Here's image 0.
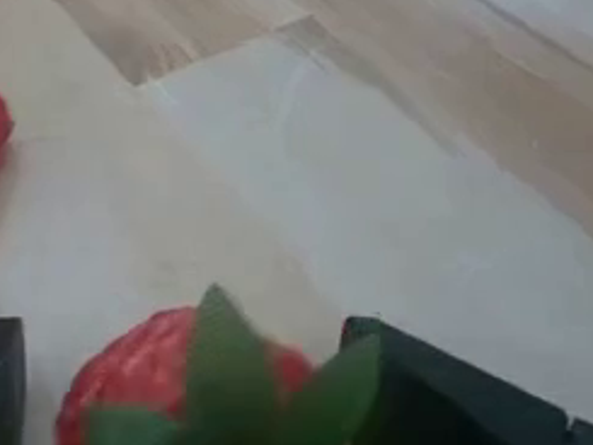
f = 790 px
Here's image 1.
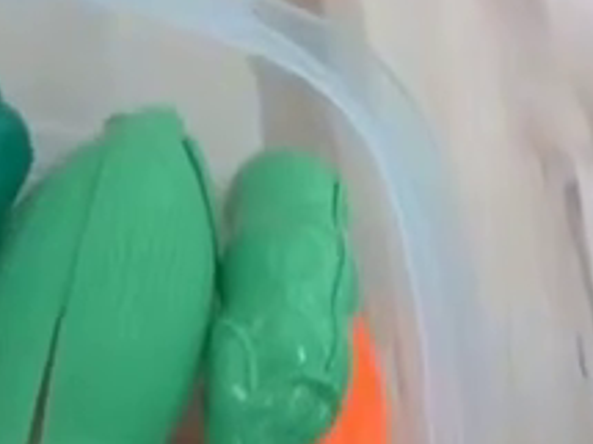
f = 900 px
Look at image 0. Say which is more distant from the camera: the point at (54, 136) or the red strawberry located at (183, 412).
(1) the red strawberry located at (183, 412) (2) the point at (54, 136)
(2)
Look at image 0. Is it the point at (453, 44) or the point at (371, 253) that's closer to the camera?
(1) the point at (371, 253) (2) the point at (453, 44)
(1)
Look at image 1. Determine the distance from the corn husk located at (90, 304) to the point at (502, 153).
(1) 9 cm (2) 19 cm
(2)
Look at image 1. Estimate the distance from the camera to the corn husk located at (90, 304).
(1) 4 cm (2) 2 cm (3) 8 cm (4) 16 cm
(4)
